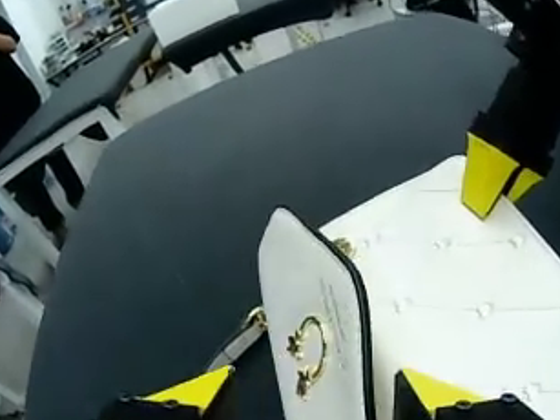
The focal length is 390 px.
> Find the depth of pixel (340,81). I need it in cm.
51.9 cm
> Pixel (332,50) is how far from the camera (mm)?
636 mm
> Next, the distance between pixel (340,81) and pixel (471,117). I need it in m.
0.217 m
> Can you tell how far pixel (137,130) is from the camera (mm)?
685 mm
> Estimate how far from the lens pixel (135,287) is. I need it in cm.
34.3 cm
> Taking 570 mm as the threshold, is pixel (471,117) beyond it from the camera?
nope
